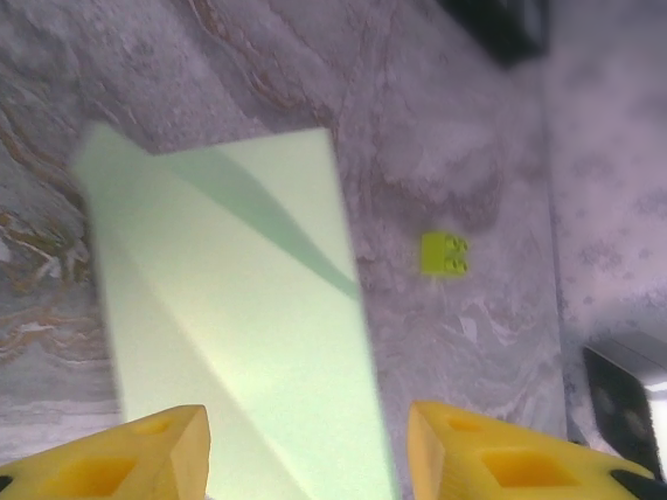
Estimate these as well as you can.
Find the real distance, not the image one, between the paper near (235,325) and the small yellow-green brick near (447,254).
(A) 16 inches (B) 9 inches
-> B
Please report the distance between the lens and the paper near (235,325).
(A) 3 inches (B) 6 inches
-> B
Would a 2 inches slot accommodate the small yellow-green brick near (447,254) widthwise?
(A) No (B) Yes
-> B
